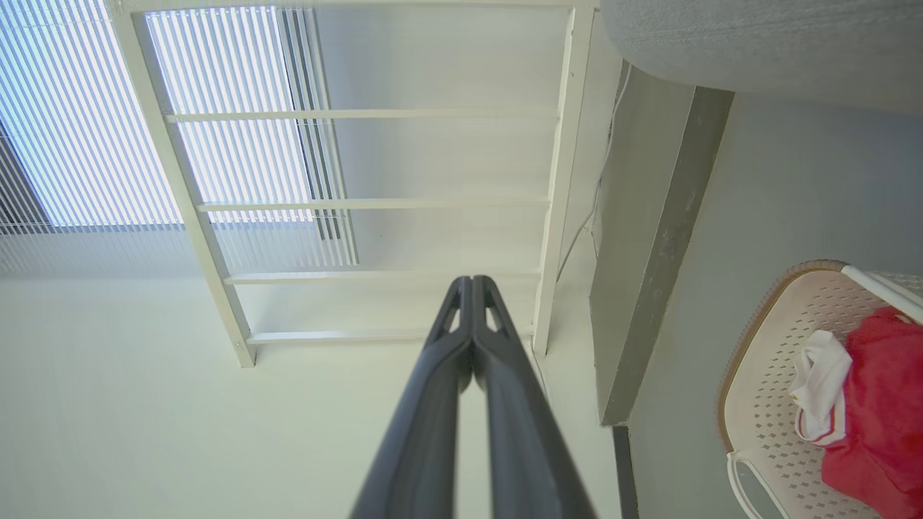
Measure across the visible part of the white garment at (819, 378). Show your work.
Real span ~ 12.1 cm
Edges: (814, 443), (824, 331)
Span in pixels = sqrt((824 - 814)**2 + (443 - 331)**2) = 112 px
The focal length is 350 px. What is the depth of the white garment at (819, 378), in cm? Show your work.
Depth = focal length * real span / span in pixels = 350 * 12.1 / 112 = 37.8 cm
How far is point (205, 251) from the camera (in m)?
0.839
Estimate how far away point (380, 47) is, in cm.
79.8
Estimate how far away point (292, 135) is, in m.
0.793
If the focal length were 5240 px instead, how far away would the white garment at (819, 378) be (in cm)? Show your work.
Depth = focal length * real span / span in pixels = 5240 * 12.1 / 112 = 566.1 cm
